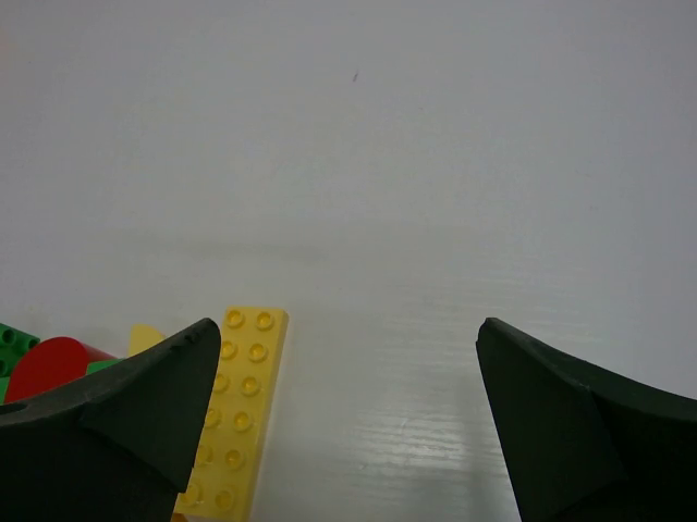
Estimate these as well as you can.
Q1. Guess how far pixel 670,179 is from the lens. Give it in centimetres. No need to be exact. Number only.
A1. 23

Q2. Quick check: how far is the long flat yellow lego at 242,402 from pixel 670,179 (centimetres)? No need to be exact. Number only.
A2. 25

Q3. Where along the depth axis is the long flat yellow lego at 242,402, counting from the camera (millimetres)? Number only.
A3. 198

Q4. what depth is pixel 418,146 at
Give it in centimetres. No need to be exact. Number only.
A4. 27

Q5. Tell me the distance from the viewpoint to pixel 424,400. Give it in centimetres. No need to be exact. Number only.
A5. 20

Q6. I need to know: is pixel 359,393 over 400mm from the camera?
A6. No

